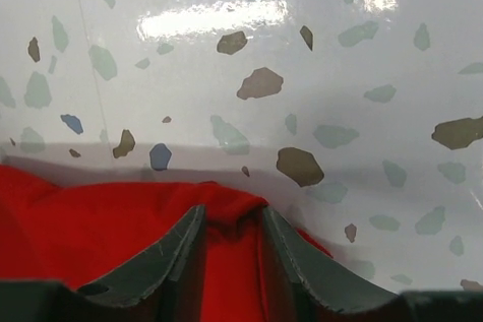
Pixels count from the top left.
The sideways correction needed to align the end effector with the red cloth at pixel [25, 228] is 11.7 cm left.
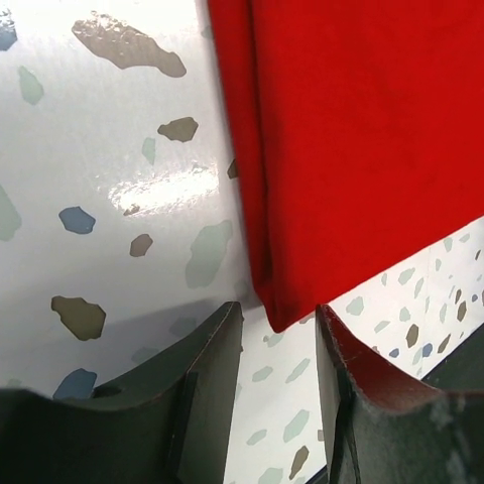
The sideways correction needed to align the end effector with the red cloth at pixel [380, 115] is 4.4 cm right.
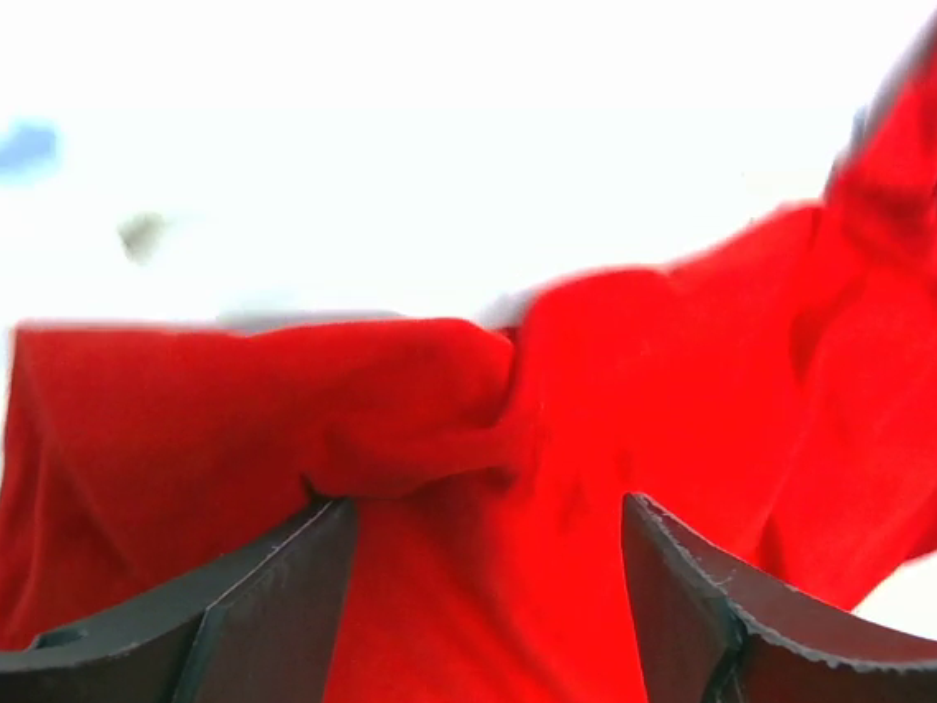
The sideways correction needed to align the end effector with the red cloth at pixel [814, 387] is 11.4 cm right.
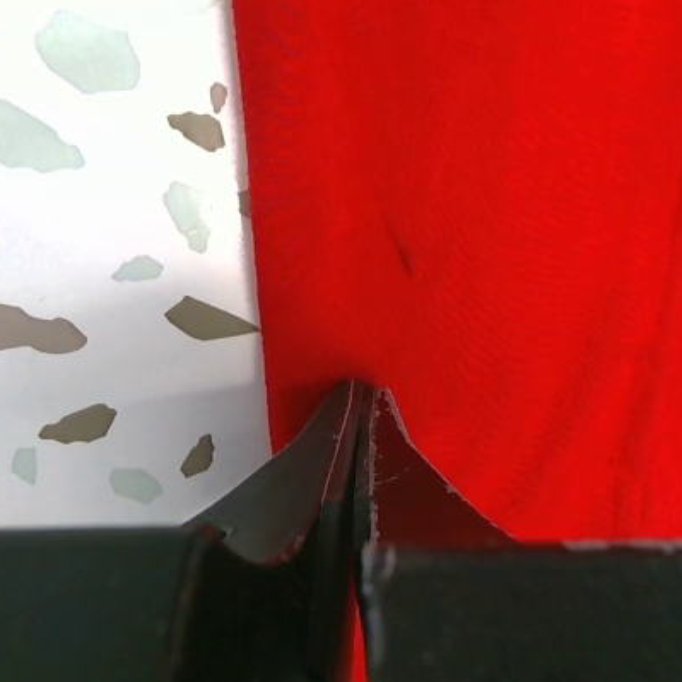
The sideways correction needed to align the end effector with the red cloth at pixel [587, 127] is 5.2 cm right.
